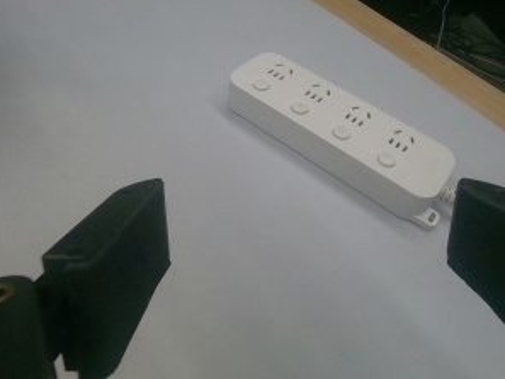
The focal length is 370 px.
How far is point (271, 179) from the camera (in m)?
0.299
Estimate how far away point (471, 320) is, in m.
0.245
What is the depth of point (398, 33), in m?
0.508
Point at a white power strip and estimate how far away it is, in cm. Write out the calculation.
Position in the image: (371, 150)
Edges: (236, 70), (441, 193)
Size in the image = √((441 - 236)² + (193 - 70)²) = 239 px
Physical size ≈ 19.8 cm
Distance from the camera = focal length · physical size / size in the image = 370 · 19.8 / 239 = 30.7 cm
